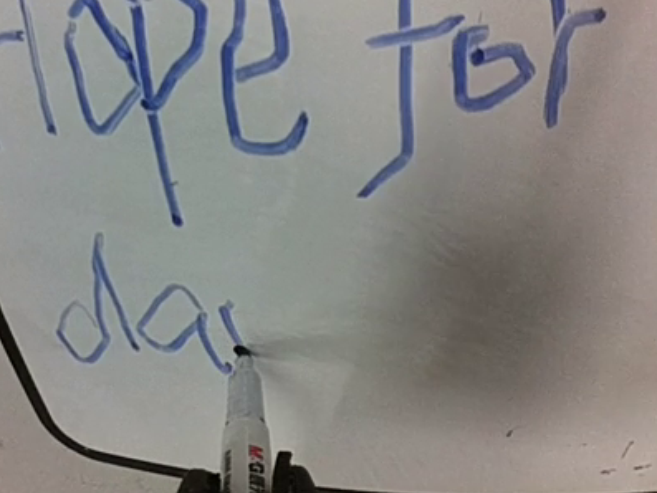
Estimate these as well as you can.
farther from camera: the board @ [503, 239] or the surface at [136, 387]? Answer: The surface at [136, 387]
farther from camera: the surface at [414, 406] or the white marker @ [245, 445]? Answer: The surface at [414, 406]
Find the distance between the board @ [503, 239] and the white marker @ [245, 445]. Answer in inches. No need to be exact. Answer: Approx. 3 in
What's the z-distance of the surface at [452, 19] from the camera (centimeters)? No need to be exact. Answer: Approx. 9 cm
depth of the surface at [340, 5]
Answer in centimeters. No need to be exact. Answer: Approx. 9 cm
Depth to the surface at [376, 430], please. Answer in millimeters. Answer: Approx. 158 mm
